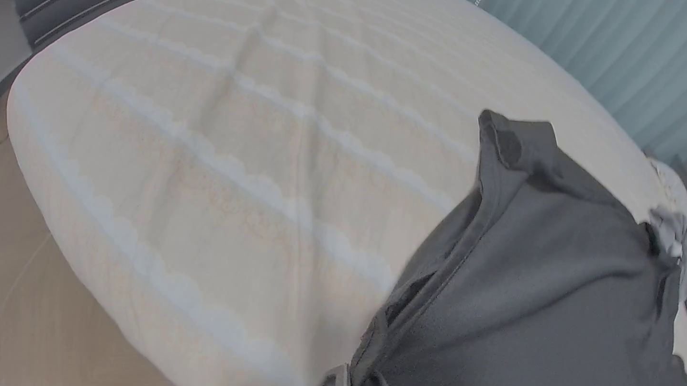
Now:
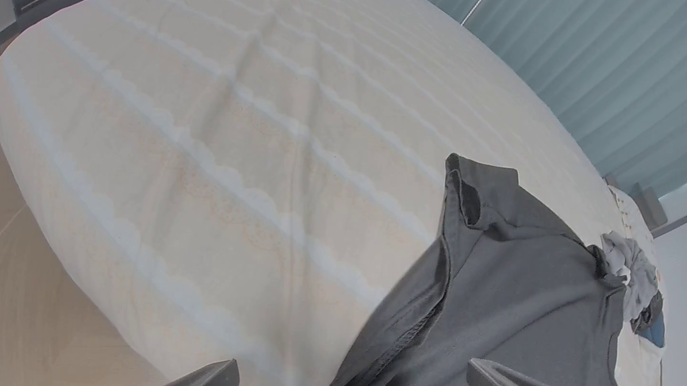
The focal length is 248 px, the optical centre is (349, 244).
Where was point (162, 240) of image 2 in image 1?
[160, 236]
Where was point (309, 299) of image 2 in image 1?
[320, 292]
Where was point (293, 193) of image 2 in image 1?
[300, 175]
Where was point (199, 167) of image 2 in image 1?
[199, 158]
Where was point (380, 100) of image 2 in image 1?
[393, 76]
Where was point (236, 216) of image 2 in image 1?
[237, 205]
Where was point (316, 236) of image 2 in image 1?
[328, 220]
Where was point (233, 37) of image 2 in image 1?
[233, 33]
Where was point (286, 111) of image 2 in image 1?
[290, 94]
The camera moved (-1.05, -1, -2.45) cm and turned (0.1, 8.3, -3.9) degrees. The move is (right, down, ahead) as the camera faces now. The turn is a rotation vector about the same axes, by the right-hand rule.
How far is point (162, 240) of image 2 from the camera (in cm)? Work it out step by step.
Match in image 1: (160, 236)
Lens distortion: too large to triangulate
Estimated depth ~ 12.8 cm
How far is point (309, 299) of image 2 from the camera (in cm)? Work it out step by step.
Match in image 1: (320, 292)
Lens distortion: small
With the camera's turn undone = (320, 292) rotated by (-0.1, -8.3, 3.9) degrees = (279, 290)
Shift in x = 279 - 309 = -30 px
Pixels from centre = 279 - 349 = -70 px
Depth = (focal length * move right - pixels from centre * move ahead) / shift = (248 * (-1.05) - (-70) * (-2.45)) / (-30) = (-260.4 - 171.5) / (-30) = -431.9 / (-30) = 14.4 cm
